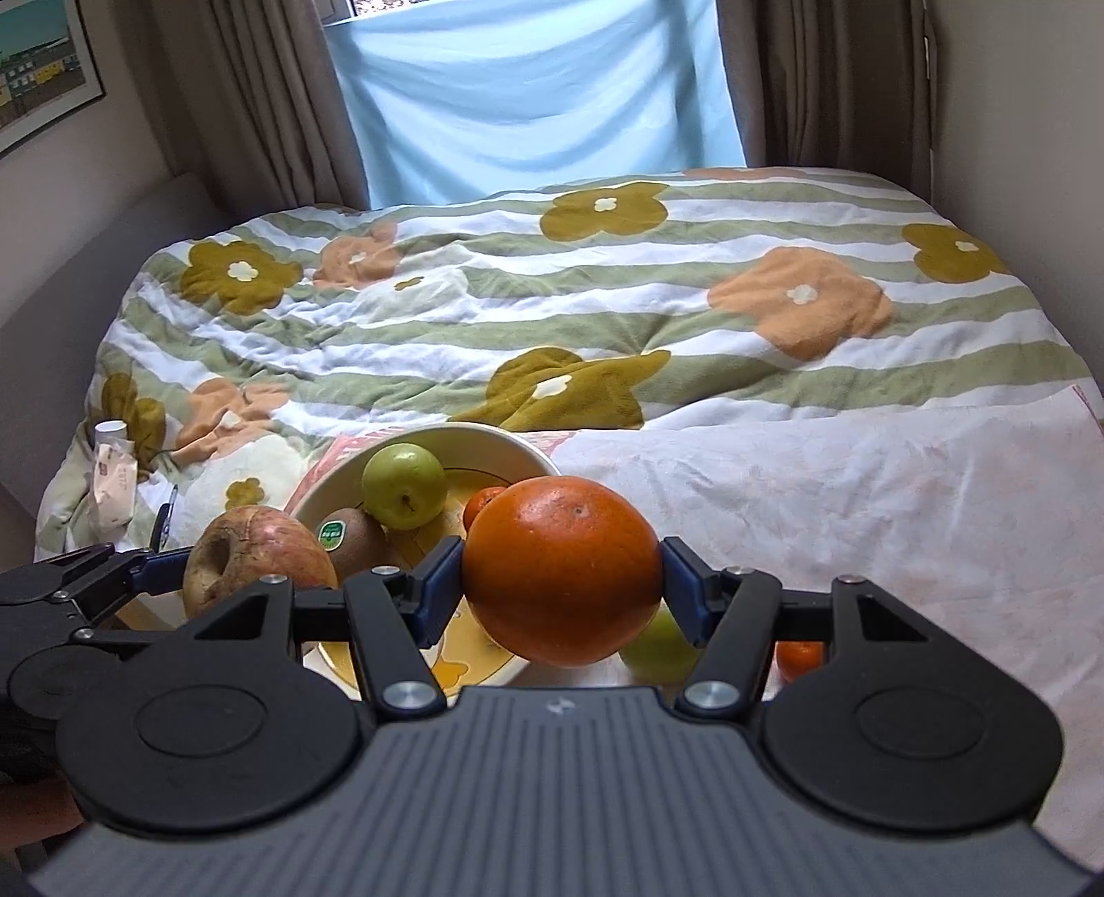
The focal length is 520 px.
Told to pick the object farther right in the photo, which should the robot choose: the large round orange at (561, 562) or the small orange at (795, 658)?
the small orange
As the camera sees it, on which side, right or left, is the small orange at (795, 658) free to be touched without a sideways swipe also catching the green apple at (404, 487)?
right
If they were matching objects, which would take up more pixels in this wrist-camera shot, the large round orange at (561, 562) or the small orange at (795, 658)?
the large round orange
